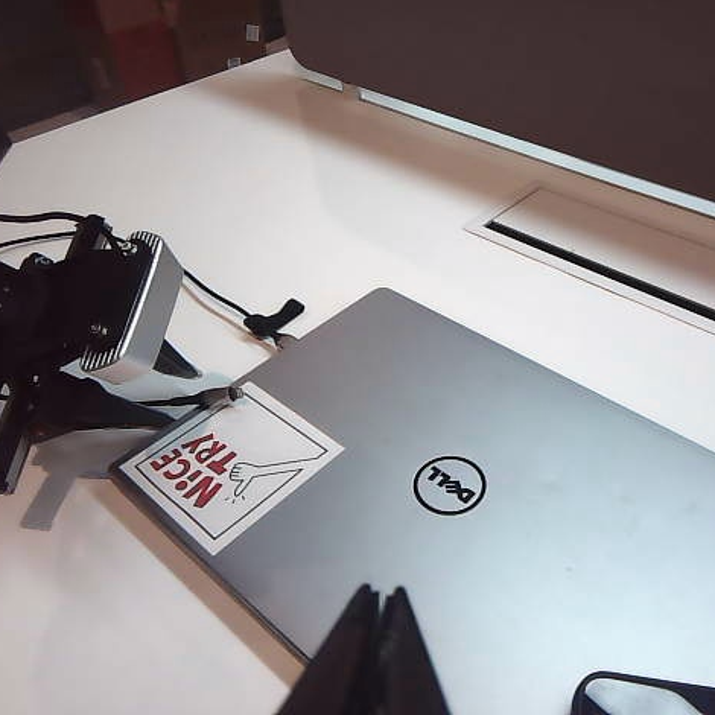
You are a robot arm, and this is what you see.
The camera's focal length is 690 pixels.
[request] Current distance from fingertips to the strap?
[reply] ~43.8 centimetres
[request] right shift needed to reach the red-lettered sticker?
[reply] no
[request] Forward gap along the gripper's pointing direction between gripper tips and the red-lettered sticker?
[reply] ~23.7 centimetres
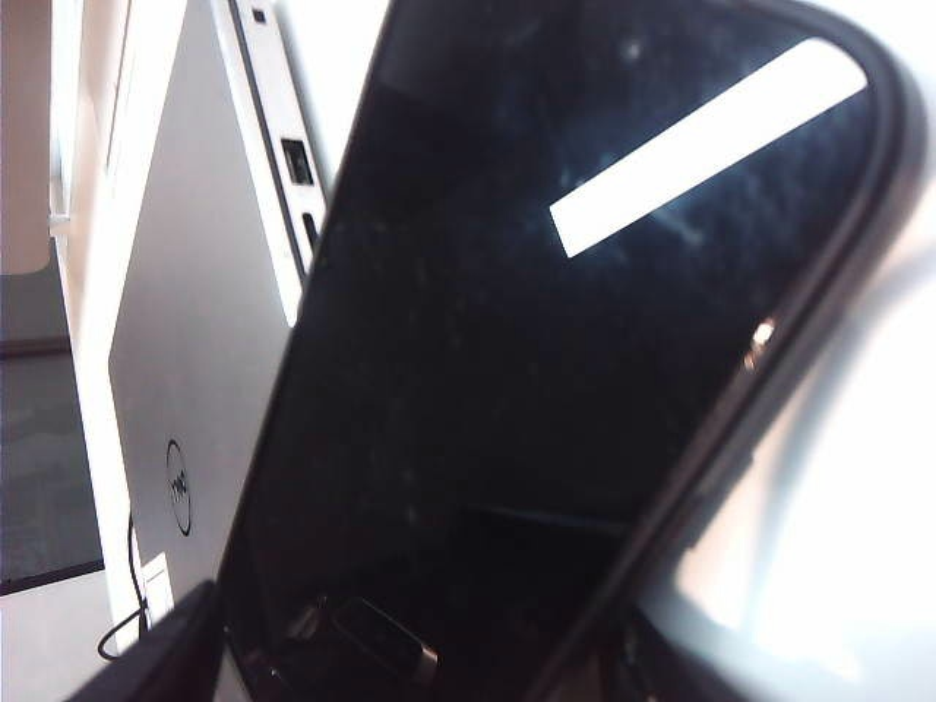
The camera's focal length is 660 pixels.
[request] Current distance from fingertips to the phone at (556, 367)?
[reply] ~4.1 centimetres
